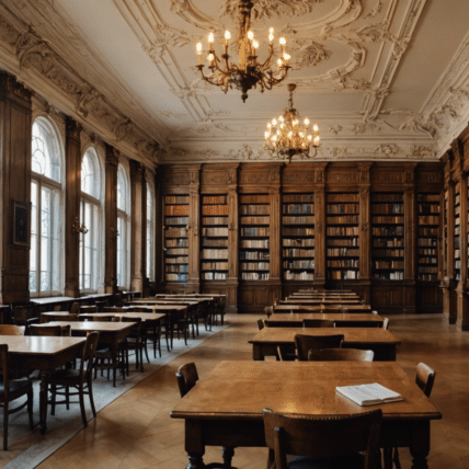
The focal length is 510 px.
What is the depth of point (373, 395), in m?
2.180
